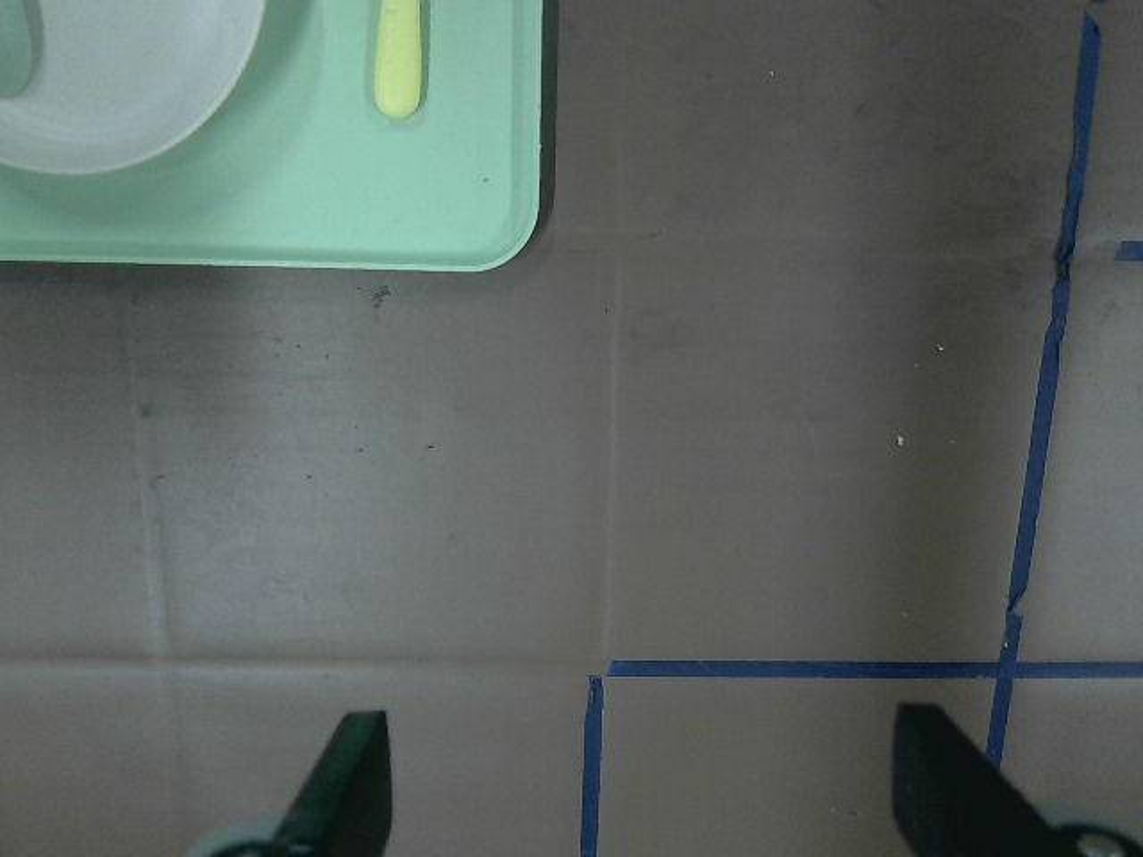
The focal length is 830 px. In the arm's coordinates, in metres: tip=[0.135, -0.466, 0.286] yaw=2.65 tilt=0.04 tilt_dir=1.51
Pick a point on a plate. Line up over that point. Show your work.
Plate: at (108, 91)
Going straight down, the gripper lands at: (589, 456)
Gap right in the picture ≈ -0.230 m
Gap up in the picture ≈ 0.188 m
Picture right, in the arm's axes = (cos(yaw), sin(yaw)) = (cos(2.65), sin(2.65)) = (-0.882, 0.472)
Picture up, in the arm's axes = (-sin(yaw), cos(yaw)) = (-0.472, -0.882)
Move = gap right × picture right + gap up × picture up = -0.230 × (-0.882, 0.472) + 0.188 × (-0.472, -0.882) = (0.114, -0.274) m
Target = tip + move = (0.135, -0.466) + (0.114, -0.274) = (0.249, -0.740) m
Length of the move = √(0.114² + (-0.274)²) = 0.297 m
Lined up to begin with (within 0.02 m)? 0.297 ≥ 0.02, so no
